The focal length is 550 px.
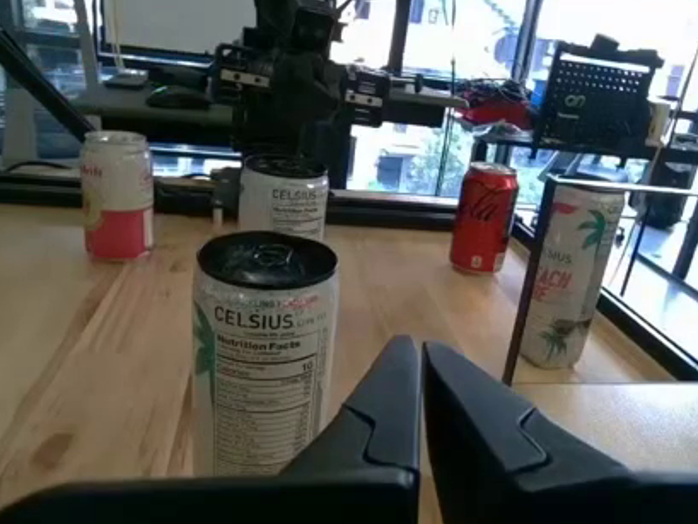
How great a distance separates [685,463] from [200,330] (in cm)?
26.8

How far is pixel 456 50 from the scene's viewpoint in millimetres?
3734

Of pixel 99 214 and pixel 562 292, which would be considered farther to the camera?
pixel 99 214

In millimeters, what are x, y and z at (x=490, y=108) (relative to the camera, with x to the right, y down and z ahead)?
(703, -760, 2712)

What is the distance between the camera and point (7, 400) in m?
0.362

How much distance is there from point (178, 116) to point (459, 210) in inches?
25.99

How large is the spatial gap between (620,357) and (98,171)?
20.26 inches

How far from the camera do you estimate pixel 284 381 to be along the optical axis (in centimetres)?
20.1

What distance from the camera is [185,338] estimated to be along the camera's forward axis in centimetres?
45.1

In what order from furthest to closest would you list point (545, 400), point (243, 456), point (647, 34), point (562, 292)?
point (647, 34)
point (562, 292)
point (545, 400)
point (243, 456)

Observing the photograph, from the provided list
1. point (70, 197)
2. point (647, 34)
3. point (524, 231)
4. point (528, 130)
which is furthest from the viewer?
point (647, 34)

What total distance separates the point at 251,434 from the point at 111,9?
11.600ft

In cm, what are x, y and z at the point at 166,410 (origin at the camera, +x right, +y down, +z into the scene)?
(-11.9, 9.7, 36.8)

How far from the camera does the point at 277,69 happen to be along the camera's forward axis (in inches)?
20.96

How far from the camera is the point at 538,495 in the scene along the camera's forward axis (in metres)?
0.051

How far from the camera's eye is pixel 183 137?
108.3 cm

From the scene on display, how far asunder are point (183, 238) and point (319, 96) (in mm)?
244

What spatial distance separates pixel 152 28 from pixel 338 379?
3377 mm

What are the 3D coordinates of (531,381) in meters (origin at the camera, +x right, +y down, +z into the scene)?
(0.149, 0.097, 0.443)

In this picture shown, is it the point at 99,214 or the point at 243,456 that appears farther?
the point at 99,214

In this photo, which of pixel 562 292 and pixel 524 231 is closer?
pixel 562 292

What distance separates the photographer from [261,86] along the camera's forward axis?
1.768ft

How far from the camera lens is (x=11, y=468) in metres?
0.310
